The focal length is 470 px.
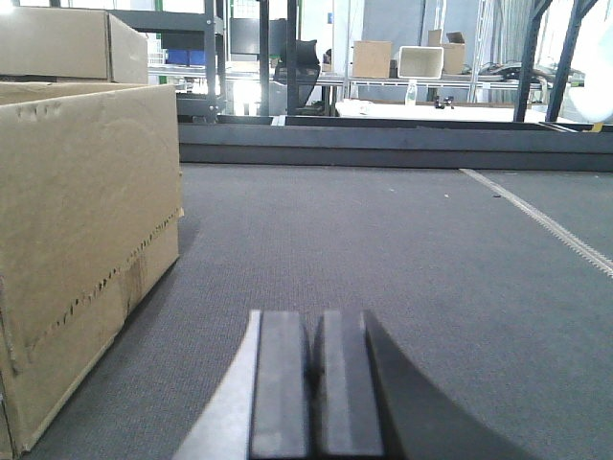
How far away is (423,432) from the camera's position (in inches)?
2.68

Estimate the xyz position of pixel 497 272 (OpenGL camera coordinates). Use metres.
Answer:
(0.215, -0.064, -0.531)

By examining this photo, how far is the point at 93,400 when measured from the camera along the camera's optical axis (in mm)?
325

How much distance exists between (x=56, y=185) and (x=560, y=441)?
0.35 m

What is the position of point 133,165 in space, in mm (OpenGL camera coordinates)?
(-145, 42, -399)

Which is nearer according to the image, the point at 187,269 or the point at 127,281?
the point at 127,281

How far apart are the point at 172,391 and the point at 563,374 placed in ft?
0.97

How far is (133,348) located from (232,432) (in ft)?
1.12

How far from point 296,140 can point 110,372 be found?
67.3 cm

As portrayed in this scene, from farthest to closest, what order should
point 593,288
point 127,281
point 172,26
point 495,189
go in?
point 172,26
point 495,189
point 593,288
point 127,281

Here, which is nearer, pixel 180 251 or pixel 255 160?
pixel 180 251

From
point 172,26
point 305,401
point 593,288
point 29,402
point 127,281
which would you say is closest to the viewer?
point 305,401

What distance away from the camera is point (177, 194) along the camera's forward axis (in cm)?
52.2

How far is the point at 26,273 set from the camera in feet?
0.87

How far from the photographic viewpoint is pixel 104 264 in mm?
358

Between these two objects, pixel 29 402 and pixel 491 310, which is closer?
pixel 29 402

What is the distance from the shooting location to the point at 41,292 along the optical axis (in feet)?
0.92

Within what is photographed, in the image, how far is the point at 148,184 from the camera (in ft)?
1.43

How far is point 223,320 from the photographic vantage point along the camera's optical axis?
0.42 meters

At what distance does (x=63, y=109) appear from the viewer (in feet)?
0.96

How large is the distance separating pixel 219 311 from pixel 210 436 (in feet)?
1.23

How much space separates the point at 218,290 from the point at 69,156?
0.21m

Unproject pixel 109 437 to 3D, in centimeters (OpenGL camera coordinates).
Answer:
(-12.2, -13.8, -29.5)
